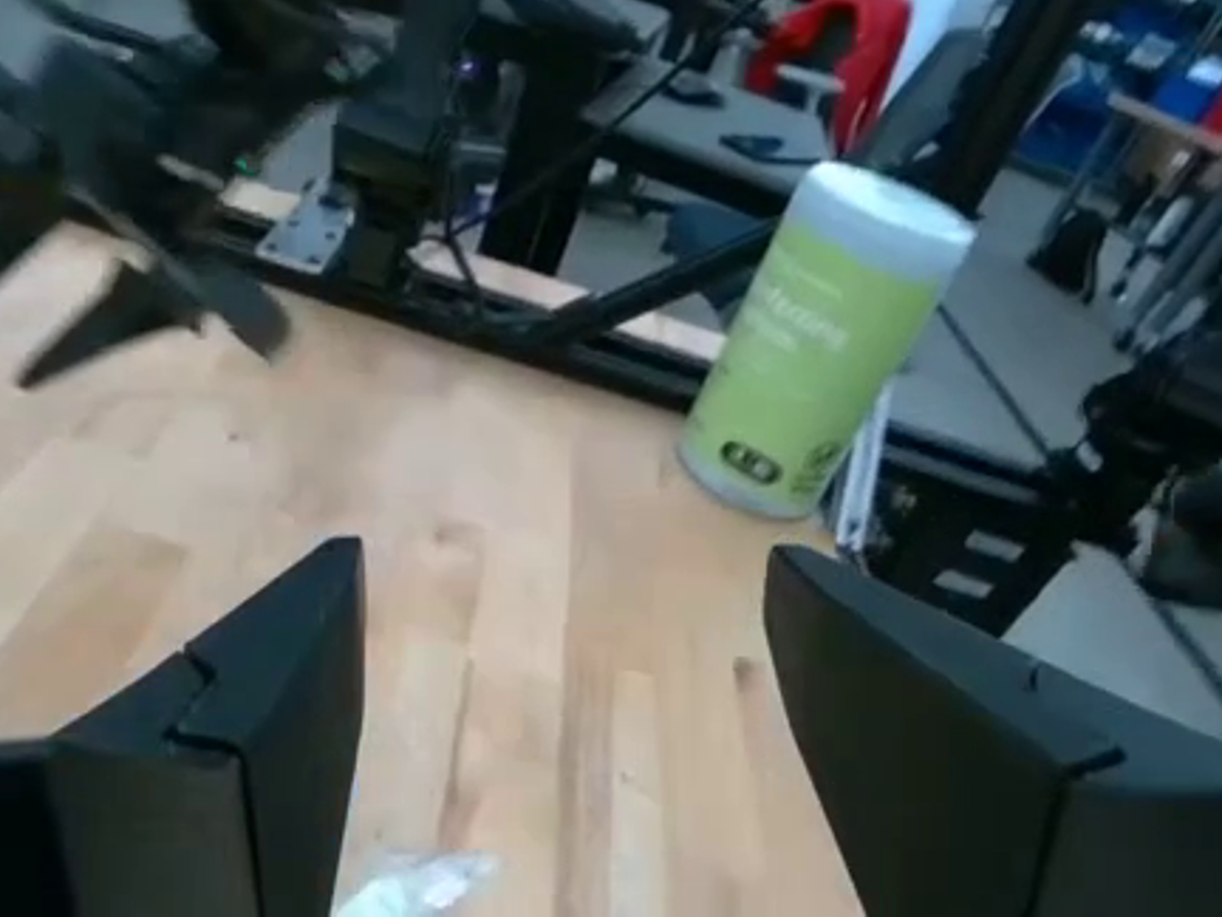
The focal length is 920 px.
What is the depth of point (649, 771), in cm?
41.3
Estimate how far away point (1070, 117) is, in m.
5.61
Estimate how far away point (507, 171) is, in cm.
123.9
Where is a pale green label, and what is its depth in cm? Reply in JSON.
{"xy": [830, 318], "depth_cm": 55.1}
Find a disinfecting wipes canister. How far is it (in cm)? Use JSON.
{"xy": [869, 247], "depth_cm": 52.7}
